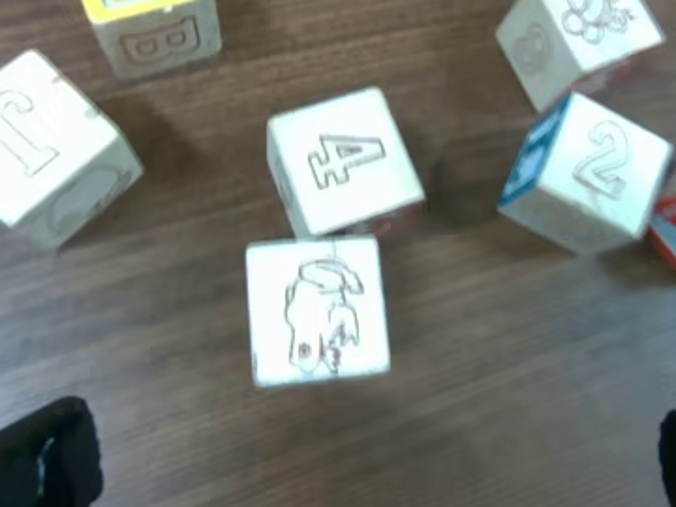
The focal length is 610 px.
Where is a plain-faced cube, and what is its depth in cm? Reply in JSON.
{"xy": [584, 183], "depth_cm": 15.6}
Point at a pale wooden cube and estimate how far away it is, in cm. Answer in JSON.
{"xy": [581, 25], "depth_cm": 16.7}
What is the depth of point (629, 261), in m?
0.186
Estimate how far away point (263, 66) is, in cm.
17.8
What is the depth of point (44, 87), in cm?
13.5
